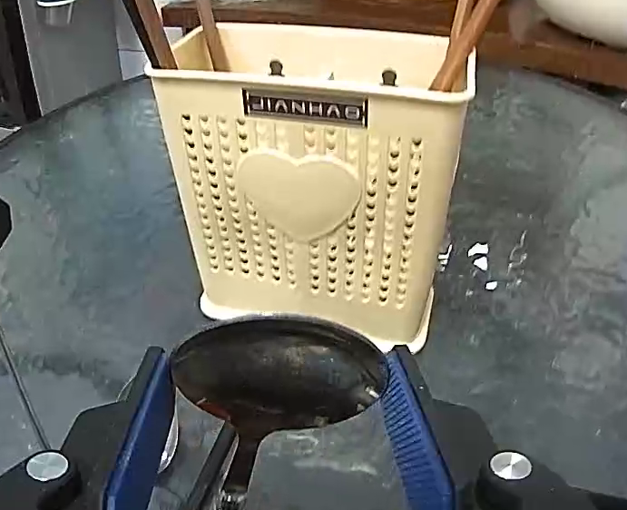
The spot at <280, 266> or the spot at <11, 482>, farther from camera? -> the spot at <280, 266>
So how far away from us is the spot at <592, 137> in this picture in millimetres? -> 508 mm
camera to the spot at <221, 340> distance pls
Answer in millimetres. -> 121 mm
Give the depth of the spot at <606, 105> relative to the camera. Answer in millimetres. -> 567 mm
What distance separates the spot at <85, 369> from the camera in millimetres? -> 301 mm
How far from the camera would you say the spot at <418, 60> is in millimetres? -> 265 mm
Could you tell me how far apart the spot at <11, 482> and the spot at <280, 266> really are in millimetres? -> 225 mm
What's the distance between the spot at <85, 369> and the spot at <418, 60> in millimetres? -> 249 mm
